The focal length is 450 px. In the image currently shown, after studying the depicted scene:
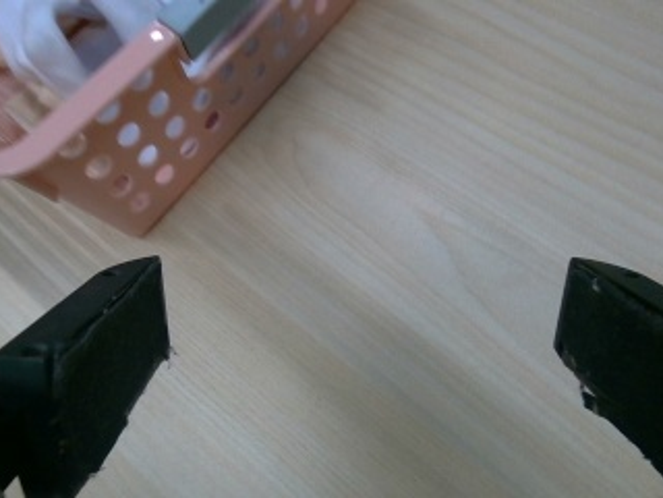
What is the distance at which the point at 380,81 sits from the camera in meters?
0.214

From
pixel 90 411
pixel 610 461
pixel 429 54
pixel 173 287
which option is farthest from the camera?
pixel 429 54

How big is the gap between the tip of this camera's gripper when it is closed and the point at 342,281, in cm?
7.4

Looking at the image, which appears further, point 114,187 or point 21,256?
point 21,256

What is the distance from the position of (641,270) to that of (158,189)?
0.196 meters

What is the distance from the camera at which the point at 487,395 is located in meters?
0.168

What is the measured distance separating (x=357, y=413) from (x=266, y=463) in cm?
3.9

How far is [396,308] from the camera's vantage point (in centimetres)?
18.1

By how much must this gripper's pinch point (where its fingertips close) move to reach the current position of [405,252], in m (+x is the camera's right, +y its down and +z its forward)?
(0.024, -0.005, 0.075)

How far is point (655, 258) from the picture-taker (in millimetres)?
179

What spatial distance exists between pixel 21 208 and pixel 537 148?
0.782ft

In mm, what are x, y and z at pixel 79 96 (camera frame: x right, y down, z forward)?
(-70, -42, 122)

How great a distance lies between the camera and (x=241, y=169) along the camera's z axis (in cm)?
20.6

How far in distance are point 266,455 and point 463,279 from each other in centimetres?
10.2

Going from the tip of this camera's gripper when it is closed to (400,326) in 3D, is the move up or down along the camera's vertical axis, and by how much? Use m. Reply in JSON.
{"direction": "down", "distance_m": 0.024}

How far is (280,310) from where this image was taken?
18.4 centimetres

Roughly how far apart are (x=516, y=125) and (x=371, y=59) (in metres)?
0.075

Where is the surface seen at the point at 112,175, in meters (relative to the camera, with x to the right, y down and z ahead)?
(-0.077, -0.026, 0.157)

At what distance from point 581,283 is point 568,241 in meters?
0.111

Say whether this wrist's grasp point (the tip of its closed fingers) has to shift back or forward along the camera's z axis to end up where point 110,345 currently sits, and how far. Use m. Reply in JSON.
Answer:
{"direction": "back", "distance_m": 0.042}

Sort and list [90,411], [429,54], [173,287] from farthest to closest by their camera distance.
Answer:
1. [429,54]
2. [173,287]
3. [90,411]

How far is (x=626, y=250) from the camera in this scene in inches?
7.12

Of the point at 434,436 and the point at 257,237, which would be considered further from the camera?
the point at 257,237

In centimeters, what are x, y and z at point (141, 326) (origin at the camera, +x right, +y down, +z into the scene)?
(-3.4, 1.4, 8.1)

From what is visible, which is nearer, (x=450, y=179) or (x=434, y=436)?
(x=434, y=436)

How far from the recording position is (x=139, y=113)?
14.8 centimetres

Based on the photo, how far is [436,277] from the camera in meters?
0.183
